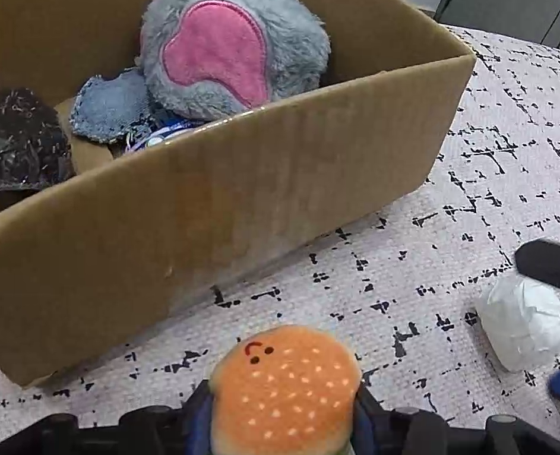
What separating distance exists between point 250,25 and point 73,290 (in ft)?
0.405

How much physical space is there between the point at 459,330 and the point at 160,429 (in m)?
0.140

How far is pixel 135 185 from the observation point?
0.098 meters

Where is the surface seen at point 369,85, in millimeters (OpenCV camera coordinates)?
(26, -42, 122)

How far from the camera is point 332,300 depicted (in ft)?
0.597

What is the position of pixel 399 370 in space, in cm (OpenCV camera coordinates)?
(4.8, 5.7, 16.6)

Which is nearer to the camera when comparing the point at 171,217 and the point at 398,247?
the point at 171,217

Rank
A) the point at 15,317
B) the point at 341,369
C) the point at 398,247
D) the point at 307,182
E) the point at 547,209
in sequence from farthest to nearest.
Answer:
the point at 547,209 > the point at 398,247 > the point at 307,182 > the point at 341,369 > the point at 15,317

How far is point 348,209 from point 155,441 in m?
0.121

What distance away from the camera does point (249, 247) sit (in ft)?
0.502

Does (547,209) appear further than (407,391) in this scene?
Yes

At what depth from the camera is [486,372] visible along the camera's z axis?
0.170 meters

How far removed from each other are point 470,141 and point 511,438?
0.732ft

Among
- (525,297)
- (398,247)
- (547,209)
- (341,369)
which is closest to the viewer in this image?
(341,369)

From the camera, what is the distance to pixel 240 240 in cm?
14.5

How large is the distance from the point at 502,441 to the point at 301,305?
0.111 m

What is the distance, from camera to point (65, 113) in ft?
0.710

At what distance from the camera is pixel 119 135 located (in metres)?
0.204

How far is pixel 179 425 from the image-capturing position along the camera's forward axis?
9.4cm

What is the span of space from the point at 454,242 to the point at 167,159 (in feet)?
0.527

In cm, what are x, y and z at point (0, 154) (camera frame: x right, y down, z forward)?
(-10.2, -3.0, 13.9)

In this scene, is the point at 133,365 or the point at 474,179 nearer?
the point at 133,365

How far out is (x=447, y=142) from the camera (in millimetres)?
258
